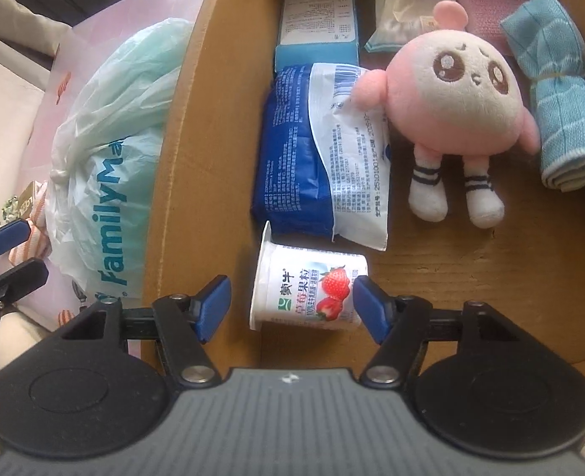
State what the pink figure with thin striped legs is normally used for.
Playing or cuddling
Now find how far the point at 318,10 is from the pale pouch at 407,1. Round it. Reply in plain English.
The Euclidean distance from the pale pouch at 407,1 to the point at 318,10 measures 3 inches.
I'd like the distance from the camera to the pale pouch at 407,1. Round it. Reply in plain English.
The pale pouch at 407,1 is at a depth of 8 inches.
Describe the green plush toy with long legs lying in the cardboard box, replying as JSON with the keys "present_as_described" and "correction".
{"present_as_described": false, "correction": "The plush toy is pink, not green."}
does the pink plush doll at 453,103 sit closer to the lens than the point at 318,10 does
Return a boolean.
True
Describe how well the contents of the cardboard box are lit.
Fairly dim, but clearly visible
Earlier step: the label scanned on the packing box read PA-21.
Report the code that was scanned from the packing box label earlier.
PA-21
